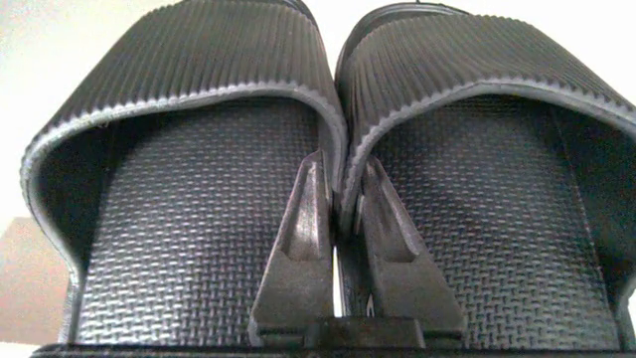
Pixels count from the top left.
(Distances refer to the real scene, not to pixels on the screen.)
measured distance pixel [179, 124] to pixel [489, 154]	143 millimetres
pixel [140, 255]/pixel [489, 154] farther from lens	pixel [489, 154]
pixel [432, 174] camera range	147 millimetres
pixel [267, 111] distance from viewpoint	152 millimetres
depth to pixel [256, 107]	152 millimetres
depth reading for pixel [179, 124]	144 millimetres
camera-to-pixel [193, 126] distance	145 millimetres
